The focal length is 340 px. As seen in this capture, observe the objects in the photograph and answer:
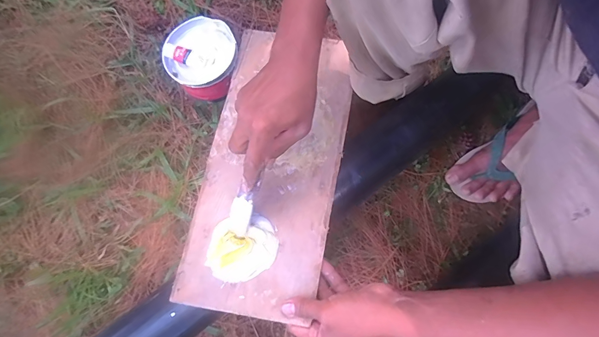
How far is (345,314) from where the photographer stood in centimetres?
36.5

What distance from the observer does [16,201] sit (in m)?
0.596

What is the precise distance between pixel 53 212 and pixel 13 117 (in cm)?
20.2

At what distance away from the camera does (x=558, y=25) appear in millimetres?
372

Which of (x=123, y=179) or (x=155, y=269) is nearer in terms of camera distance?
(x=155, y=269)

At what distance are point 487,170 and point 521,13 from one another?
34.5cm

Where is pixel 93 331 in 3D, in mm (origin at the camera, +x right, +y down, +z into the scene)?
(-317, 251, 525)

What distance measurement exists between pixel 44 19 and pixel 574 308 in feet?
3.064

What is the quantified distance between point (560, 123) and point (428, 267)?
28.4cm

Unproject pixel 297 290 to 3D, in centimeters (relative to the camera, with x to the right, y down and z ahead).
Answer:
(-0.2, 15.0, 42.1)

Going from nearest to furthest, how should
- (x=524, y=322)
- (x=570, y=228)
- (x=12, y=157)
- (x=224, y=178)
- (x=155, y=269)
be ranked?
(x=524, y=322)
(x=570, y=228)
(x=224, y=178)
(x=155, y=269)
(x=12, y=157)

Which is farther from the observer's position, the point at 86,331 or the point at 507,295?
the point at 86,331

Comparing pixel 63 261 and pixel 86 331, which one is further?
pixel 63 261

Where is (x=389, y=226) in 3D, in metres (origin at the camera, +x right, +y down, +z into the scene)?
(0.157, 0.102, 0.603)

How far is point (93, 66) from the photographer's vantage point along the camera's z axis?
2.154ft

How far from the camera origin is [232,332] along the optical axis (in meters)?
0.571

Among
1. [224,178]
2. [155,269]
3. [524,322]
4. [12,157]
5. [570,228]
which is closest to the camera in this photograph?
[524,322]

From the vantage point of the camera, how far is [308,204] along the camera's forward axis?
0.479 metres

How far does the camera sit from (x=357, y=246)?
0.587 meters

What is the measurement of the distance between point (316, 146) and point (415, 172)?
22.1 centimetres

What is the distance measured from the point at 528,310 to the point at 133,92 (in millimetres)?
684

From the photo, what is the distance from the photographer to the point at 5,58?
25.70 inches

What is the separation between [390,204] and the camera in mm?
618
